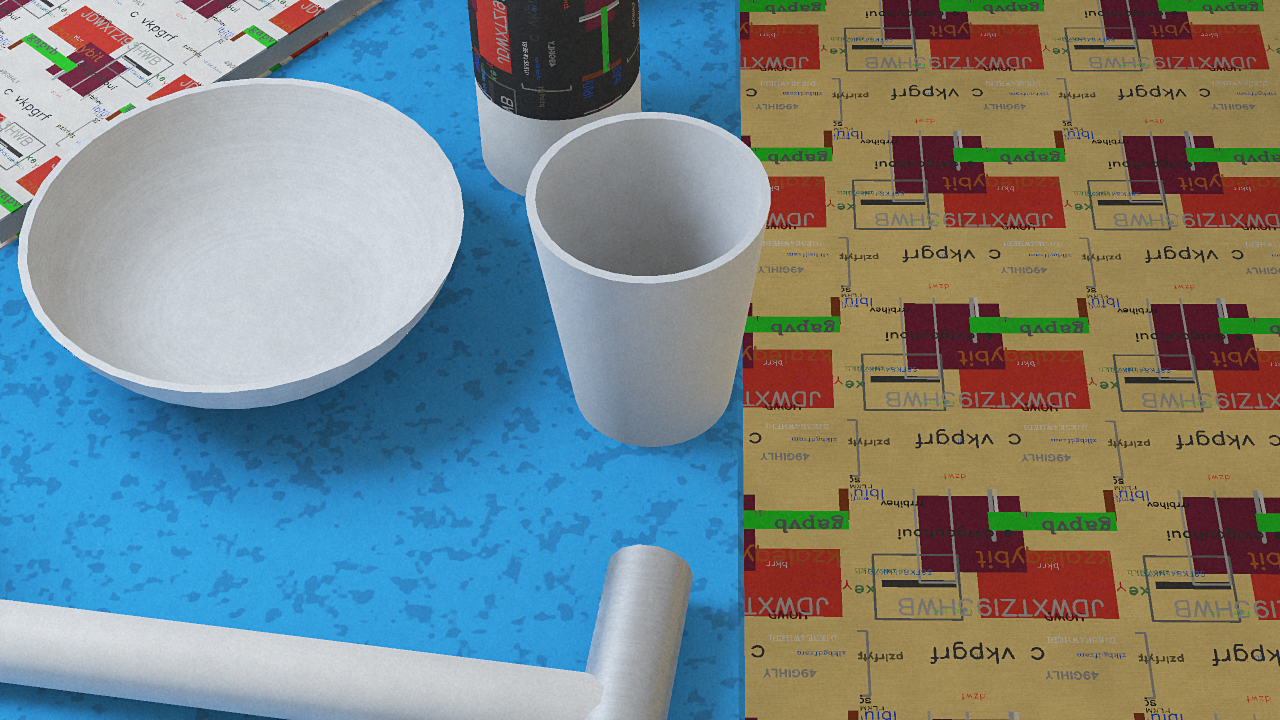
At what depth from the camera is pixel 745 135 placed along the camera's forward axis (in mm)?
1787

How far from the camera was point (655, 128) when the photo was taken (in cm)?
75.9

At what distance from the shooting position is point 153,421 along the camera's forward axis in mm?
795

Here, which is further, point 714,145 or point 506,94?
point 506,94

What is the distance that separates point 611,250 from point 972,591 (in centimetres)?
76.8

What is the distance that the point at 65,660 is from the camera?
0.704 metres

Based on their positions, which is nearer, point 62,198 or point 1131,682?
point 62,198

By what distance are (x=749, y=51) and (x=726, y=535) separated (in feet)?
3.726

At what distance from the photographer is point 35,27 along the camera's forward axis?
35.94 inches

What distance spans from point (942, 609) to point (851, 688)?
0.085 m

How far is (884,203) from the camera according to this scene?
5.692ft

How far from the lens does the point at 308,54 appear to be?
91.9 cm

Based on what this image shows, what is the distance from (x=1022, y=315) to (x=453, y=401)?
36.33 inches

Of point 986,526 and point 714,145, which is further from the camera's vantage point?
point 986,526

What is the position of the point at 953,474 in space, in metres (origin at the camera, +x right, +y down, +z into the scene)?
(0.208, 0.076, 1.563)

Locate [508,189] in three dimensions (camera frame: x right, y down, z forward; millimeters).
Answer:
(-48, -63, 866)

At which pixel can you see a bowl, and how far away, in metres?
(242, 241), 0.845 metres

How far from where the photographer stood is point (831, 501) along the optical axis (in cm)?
155.0
